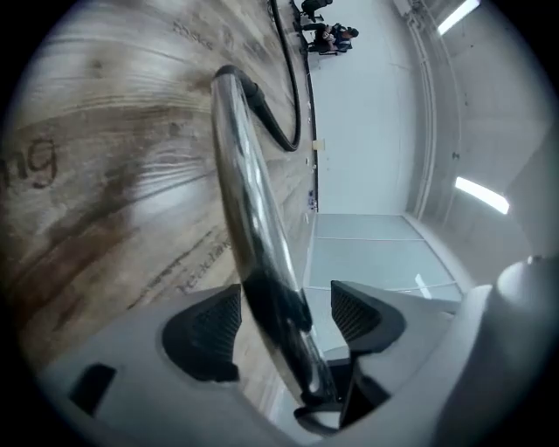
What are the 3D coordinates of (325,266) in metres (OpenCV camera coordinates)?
(0.621, 0.644, 1.864)

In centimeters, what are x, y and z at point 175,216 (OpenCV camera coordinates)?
(-13.9, -1.0, 14.4)

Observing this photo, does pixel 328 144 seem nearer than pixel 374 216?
Yes

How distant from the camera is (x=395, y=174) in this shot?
2594 millimetres

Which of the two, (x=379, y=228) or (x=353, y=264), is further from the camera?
(x=379, y=228)

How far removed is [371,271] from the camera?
5.398 feet

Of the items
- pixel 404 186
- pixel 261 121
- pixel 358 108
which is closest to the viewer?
pixel 261 121

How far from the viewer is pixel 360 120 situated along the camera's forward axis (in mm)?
2261

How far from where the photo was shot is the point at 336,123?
2430mm

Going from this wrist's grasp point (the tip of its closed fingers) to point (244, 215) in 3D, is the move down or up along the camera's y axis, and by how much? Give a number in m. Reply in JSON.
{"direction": "up", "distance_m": 0.059}

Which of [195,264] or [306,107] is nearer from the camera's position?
[195,264]

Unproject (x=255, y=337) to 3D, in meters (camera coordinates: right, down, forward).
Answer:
(-0.093, 0.381, 0.357)

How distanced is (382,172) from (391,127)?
1118mm

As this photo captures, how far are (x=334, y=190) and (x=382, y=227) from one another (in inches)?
56.18

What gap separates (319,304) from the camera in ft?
4.462

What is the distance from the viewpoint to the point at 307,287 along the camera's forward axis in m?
1.588

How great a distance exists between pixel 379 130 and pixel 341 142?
0.954 meters

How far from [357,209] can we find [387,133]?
6.632ft

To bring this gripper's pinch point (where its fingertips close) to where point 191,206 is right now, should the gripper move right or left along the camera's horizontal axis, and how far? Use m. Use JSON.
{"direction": "left", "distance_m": 0.140}

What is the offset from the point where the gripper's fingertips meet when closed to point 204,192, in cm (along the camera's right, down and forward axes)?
(-13.3, -10.3, 8.0)

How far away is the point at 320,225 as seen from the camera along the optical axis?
2.926 m

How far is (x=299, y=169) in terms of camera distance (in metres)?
1.009

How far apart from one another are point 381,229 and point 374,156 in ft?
5.553

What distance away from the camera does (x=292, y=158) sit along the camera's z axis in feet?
2.502

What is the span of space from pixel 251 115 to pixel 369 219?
3434mm

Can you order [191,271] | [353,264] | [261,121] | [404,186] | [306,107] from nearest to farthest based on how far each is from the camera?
[191,271] → [261,121] → [306,107] → [353,264] → [404,186]

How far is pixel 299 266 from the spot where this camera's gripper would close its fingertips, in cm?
115.1
